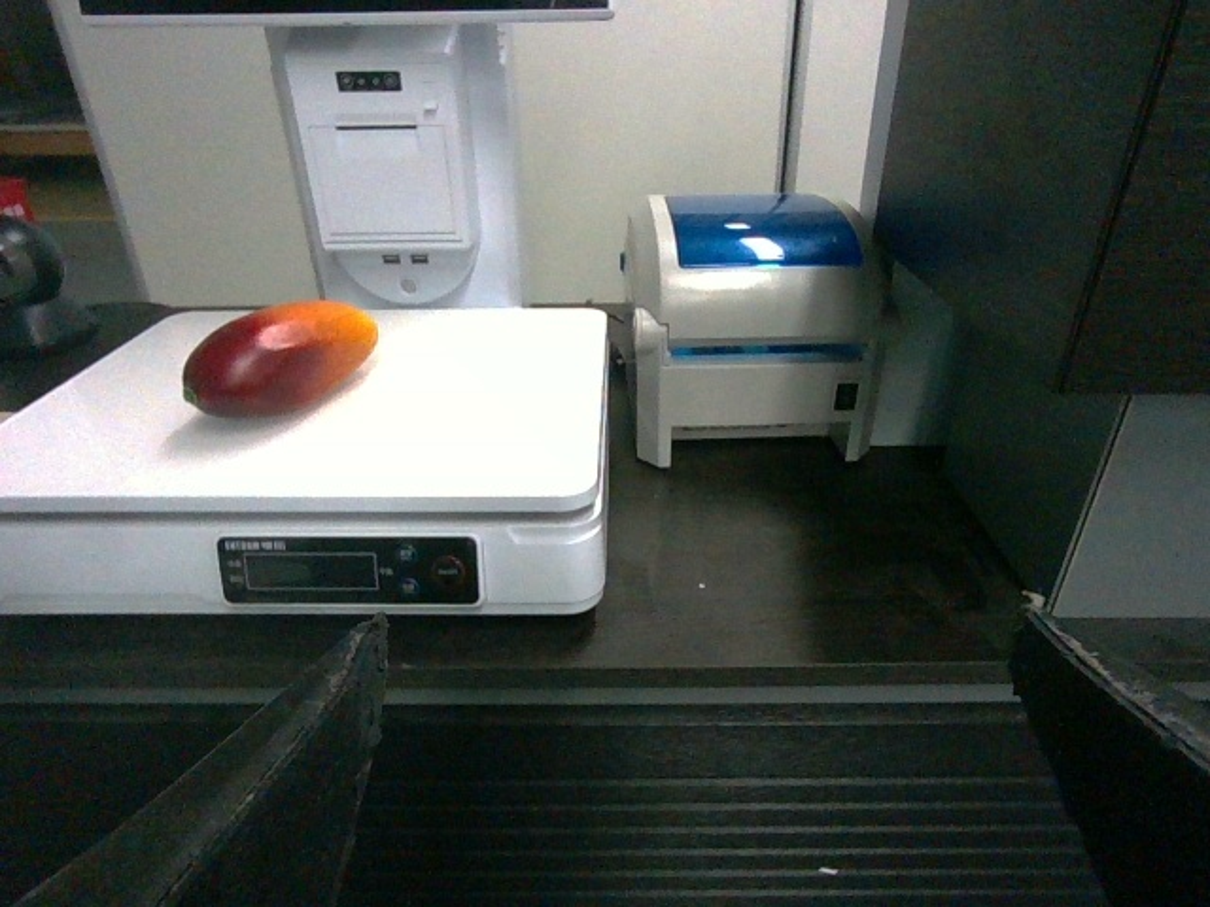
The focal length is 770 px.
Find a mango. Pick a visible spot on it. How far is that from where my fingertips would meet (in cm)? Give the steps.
Where the fingertips would meet: at (686, 644), depth ≈ 10.1 cm
Mango: at (280, 358), depth ≈ 41.6 cm
Forward = object depth - fingertip depth = 41.6 - 10.1 = 31.5 cm
Right of the fingertips ≈ -19.3 cm
Down from the fingertips ≈ -8.5 cm
Total distance = sqrt(forward^2 + right^2 + down^2) = sqrt(31.5^2 + (-19.3)^2 + (-8.5)^2) = 37.9 cm
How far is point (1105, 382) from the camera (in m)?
0.290
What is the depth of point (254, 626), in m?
0.413
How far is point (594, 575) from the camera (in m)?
0.397
